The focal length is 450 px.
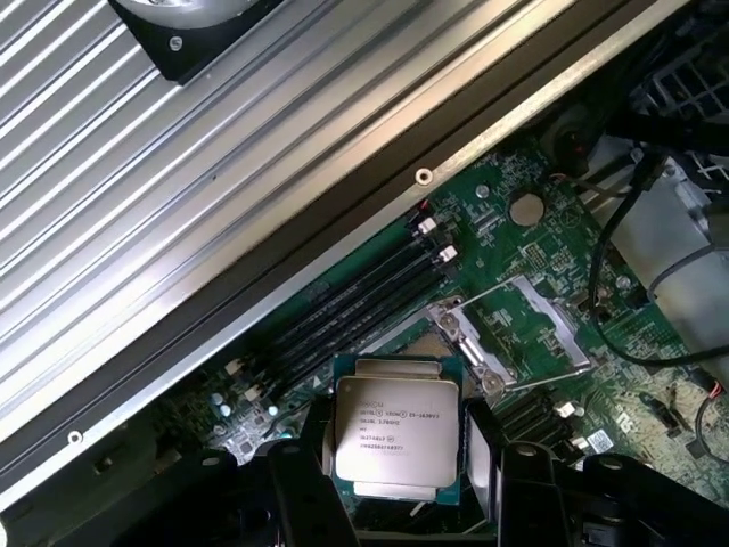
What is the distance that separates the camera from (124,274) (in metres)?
0.321

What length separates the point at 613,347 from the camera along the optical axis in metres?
0.253

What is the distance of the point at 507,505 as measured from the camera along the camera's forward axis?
0.080 metres

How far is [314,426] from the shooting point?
126 mm

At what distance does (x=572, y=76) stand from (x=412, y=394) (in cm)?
10.3

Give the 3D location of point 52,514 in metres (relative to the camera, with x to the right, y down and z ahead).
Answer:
(-0.125, 0.095, 0.178)

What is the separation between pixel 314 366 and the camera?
28.8 centimetres

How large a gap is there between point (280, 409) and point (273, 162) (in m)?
0.167

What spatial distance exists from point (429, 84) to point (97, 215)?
0.827 ft

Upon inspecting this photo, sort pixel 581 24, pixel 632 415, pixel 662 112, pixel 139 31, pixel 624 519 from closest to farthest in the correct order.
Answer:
pixel 624 519
pixel 581 24
pixel 662 112
pixel 632 415
pixel 139 31

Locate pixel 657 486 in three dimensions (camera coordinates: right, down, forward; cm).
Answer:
(5.8, 4.1, 8.8)

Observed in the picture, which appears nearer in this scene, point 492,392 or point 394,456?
point 394,456

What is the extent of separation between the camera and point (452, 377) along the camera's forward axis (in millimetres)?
142

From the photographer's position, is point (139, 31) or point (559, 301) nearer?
point (559, 301)

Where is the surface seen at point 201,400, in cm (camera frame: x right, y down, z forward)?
(-10.9, 8.2, 30.0)

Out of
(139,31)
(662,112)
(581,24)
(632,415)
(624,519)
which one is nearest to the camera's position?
(624,519)

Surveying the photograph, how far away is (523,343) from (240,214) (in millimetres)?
206

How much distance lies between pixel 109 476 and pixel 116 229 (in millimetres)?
178

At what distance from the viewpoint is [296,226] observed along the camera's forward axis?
0.131 m

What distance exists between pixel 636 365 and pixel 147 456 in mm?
290

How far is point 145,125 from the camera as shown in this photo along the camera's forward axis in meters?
0.317

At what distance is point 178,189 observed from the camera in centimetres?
31.7

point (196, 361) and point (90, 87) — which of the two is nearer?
point (196, 361)
